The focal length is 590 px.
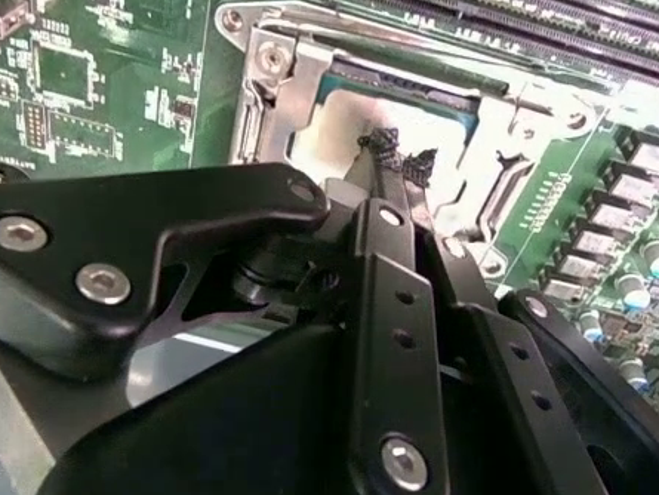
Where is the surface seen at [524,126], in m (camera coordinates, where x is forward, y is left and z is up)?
(0.153, -0.052, 0.032)

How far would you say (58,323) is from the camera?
6.7cm

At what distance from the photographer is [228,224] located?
95 millimetres

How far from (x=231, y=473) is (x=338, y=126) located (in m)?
0.112

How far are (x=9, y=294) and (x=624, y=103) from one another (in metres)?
0.147

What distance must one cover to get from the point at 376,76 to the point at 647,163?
7.6 centimetres

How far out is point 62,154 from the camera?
183mm

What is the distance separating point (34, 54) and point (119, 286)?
0.393 feet

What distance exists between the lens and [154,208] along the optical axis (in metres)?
0.089

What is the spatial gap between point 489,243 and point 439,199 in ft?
0.080

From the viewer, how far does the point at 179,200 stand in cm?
9.4

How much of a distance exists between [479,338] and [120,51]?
12.3 cm

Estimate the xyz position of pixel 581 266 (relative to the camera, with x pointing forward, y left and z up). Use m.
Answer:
(0.179, -0.077, -0.006)

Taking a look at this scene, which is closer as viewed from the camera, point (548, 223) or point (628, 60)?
point (628, 60)

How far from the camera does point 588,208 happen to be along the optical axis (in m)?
0.169

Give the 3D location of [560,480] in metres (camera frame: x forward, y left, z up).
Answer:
(0.070, -0.027, -0.028)

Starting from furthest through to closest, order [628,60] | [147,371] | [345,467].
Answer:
[147,371], [628,60], [345,467]

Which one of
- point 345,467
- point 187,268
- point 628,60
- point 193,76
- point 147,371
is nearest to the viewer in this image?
point 345,467

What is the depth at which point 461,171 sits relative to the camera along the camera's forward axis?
0.162 meters

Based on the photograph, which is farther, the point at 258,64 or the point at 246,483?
the point at 258,64

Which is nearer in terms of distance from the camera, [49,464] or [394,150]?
[49,464]

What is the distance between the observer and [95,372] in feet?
0.239

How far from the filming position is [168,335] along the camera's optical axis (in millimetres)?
97
